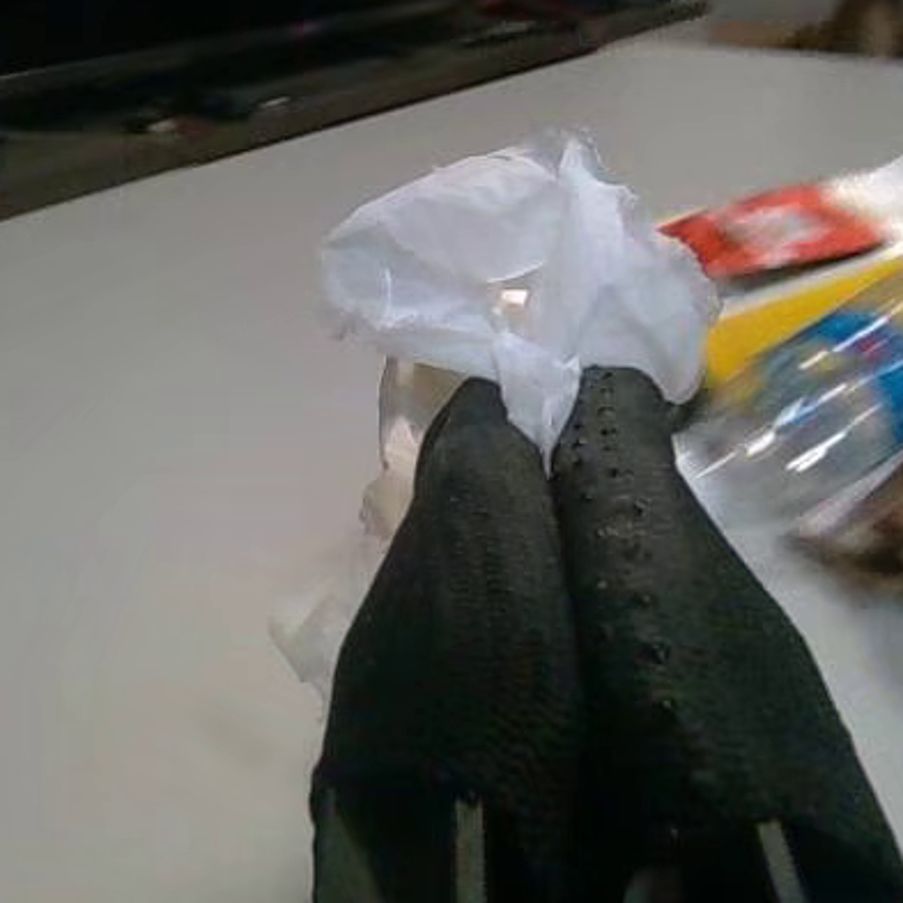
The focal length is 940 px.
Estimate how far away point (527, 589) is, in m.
0.063
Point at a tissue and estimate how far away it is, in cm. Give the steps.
Location: (508, 272)
Opposite edges: (450, 370), (634, 201)
Size in pixels = √((634 − 450)² + (370 − 201)²) = 250 px
Physical size ≈ 2.8 cm
Depth = focal length × physical size / size in pixels = 940 × 2.8 / 250 = 10.5 cm
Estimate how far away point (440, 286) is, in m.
0.098
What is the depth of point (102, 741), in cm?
22.4
